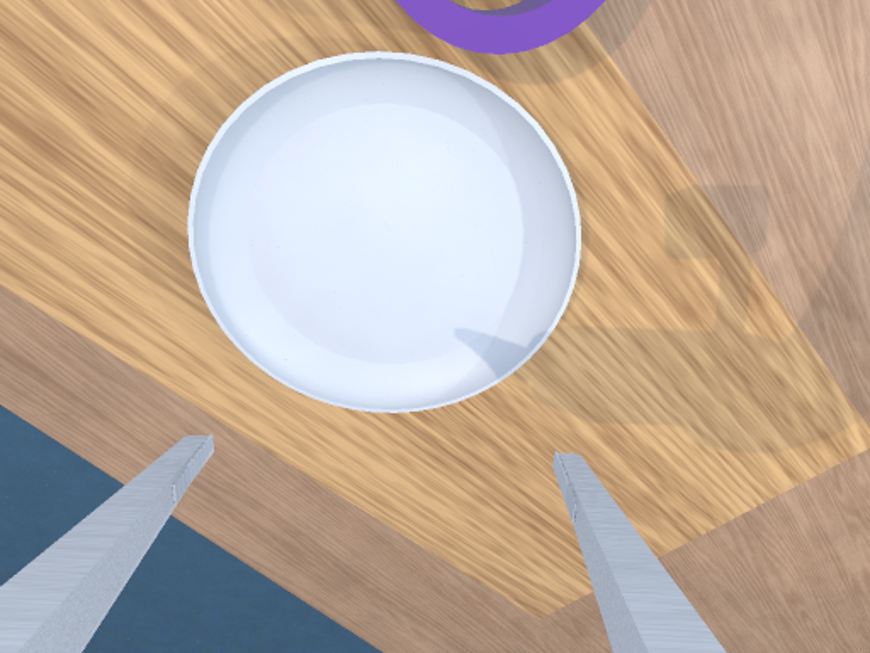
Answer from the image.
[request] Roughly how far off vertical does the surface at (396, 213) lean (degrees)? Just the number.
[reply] 90
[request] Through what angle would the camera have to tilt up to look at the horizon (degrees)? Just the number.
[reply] 58
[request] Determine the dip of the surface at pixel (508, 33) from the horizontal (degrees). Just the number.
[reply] 0
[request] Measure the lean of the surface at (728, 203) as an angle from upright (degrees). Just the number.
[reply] 89
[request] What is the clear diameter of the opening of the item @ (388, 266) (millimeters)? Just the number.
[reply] 196
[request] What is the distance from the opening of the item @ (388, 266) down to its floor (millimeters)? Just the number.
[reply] 18
